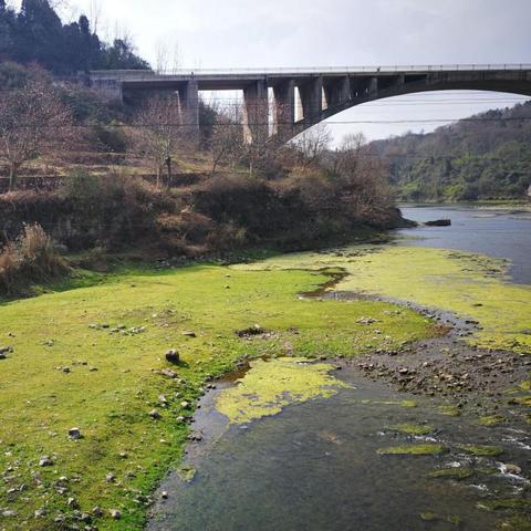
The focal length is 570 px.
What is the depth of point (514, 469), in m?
10.777
